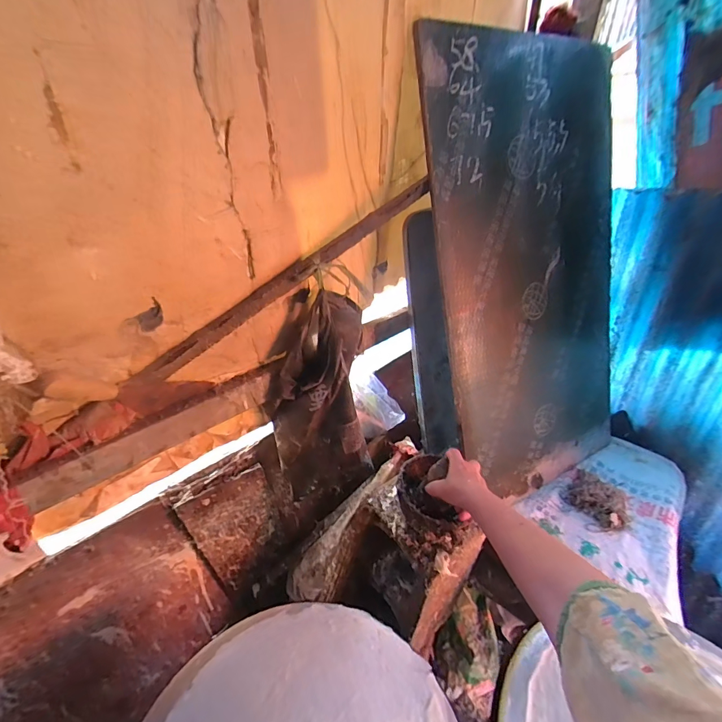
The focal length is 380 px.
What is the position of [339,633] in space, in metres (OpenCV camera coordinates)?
(-0.029, 0.369, 0.514)

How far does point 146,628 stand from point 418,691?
0.527 metres

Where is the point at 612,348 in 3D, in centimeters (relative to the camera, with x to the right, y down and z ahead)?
(64.1, -3.1, 96.8)

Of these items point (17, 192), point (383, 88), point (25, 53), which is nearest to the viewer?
point (25, 53)

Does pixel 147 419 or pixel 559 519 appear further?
pixel 559 519

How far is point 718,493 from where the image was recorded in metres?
0.941

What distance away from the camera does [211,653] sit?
49.7 cm

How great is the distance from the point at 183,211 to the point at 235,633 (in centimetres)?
55.3

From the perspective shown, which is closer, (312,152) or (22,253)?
(22,253)

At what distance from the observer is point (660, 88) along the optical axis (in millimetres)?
742

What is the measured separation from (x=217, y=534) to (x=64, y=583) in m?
0.221

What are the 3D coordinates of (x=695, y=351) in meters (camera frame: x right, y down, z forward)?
(0.765, -0.023, 0.870)

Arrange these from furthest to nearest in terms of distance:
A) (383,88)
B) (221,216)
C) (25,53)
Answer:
(383,88) > (221,216) > (25,53)

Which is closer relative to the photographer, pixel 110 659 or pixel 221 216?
pixel 221 216

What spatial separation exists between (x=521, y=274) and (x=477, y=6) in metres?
0.455

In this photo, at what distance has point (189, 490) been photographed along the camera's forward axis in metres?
0.633

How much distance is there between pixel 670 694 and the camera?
0.230 m

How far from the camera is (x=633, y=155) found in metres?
0.807

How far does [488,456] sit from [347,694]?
47.9cm

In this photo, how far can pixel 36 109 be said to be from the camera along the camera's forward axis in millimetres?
301

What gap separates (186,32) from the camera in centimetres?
35.5

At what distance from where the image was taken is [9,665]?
54.1cm

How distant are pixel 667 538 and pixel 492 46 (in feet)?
3.293
